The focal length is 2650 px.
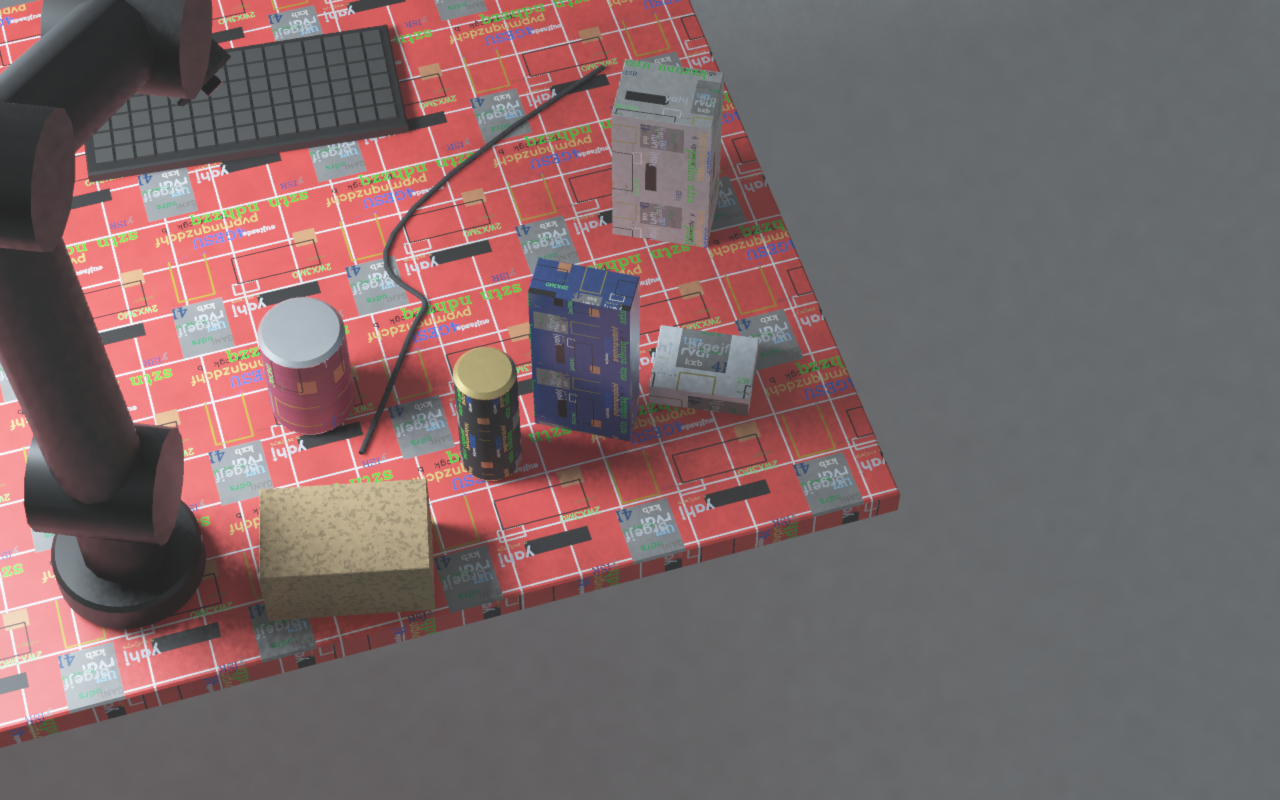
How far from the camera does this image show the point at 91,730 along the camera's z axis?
3.198 m

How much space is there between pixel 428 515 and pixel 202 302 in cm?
34.9

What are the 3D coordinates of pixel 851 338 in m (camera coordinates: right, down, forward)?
(0.282, -0.082, 3.526)

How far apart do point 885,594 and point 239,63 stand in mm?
1181

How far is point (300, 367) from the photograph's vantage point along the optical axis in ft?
7.305

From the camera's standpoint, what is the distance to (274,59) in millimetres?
2538

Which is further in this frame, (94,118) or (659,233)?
(659,233)

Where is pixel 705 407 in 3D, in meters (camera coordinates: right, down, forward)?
(0.058, 0.007, 2.327)

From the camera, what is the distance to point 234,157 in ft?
8.145

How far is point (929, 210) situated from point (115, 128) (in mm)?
1463

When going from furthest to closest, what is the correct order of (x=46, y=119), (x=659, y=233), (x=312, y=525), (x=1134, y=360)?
(x=1134, y=360)
(x=659, y=233)
(x=312, y=525)
(x=46, y=119)

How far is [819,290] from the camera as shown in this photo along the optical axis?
11.712ft

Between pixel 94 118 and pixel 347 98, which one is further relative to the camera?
pixel 347 98

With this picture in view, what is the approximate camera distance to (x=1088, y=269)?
3.591 meters

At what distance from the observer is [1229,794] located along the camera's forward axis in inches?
124.24

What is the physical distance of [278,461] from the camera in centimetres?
230.0

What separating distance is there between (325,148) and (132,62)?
61.1 cm
